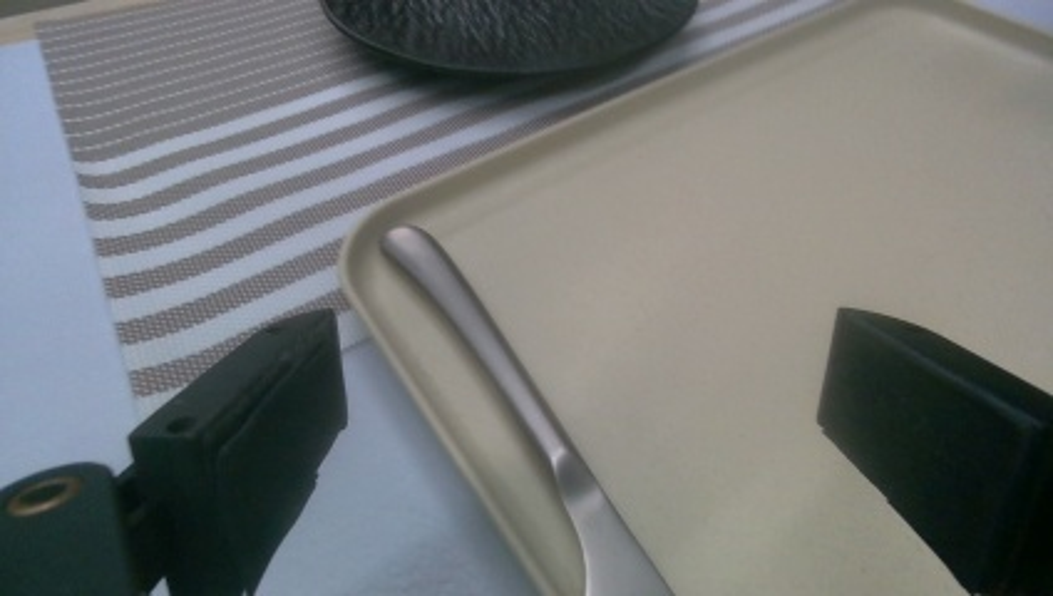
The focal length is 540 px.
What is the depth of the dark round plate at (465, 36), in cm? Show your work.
Physical size: about 15.5 cm
Edges: (351, 37), (669, 37)
Apparent size = 669 - 351 = 318 px
Depth = focal length * physical size / apparent size = 540 * 15.5 / 318 = 26.3 cm
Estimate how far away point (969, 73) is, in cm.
28.6
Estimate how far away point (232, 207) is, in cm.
21.5
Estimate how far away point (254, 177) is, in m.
0.226
